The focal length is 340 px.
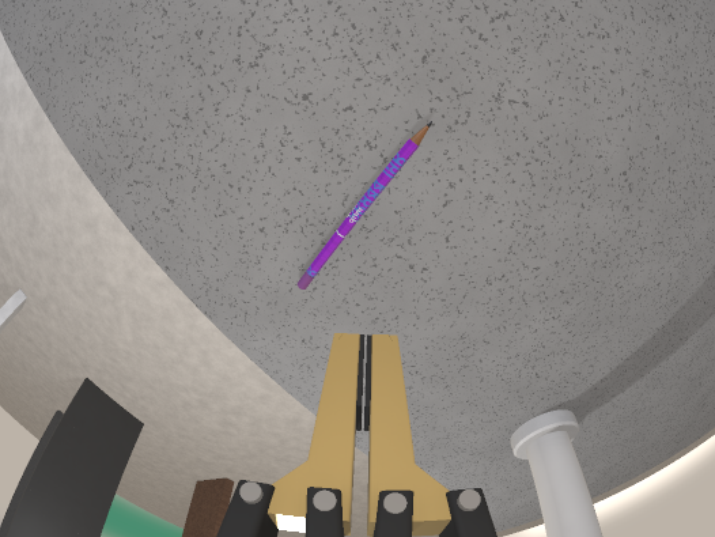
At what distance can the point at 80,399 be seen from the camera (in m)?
1.24

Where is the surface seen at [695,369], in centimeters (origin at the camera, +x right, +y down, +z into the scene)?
(49.4, 13.6, 29.3)

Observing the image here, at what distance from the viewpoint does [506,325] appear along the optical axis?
0.25 meters

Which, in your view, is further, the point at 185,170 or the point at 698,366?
the point at 698,366

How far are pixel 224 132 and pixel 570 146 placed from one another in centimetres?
21.2

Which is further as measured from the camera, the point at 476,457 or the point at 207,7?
the point at 476,457

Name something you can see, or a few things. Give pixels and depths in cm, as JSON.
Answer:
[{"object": "pencil", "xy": [363, 205], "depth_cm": 19.5}]

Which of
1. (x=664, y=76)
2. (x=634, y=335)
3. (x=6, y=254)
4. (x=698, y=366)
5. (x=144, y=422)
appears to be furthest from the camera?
(x=144, y=422)

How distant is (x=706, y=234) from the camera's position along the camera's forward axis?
0.628ft

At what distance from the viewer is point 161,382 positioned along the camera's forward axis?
4.245 feet

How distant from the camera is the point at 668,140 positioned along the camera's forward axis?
0.519 feet

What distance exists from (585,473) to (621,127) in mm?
615

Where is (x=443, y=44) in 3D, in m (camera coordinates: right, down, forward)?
(0.046, -0.122, 0.150)

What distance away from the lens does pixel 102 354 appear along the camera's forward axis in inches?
48.21

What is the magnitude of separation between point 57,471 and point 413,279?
1872 mm

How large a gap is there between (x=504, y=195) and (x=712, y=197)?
225mm

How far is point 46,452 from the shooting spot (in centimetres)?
92.0

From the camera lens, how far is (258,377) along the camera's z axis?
1.23 meters
